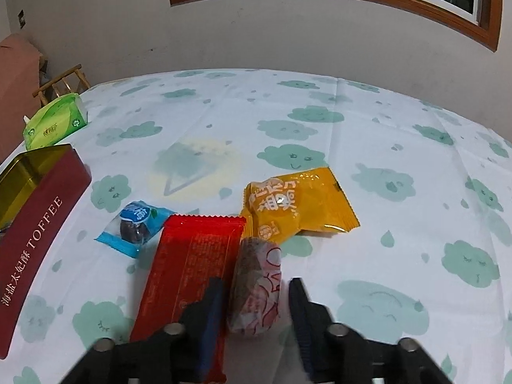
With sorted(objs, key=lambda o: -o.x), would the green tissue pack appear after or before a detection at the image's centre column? after
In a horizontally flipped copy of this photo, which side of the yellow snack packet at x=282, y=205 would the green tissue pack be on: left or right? right
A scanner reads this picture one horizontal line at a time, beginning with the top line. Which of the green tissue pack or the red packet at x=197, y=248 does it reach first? the green tissue pack
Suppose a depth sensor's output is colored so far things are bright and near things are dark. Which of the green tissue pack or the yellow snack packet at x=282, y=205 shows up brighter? the green tissue pack
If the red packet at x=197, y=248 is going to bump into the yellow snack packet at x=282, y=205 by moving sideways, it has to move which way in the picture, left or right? right
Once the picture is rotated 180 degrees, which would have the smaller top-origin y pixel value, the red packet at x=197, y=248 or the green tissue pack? the red packet
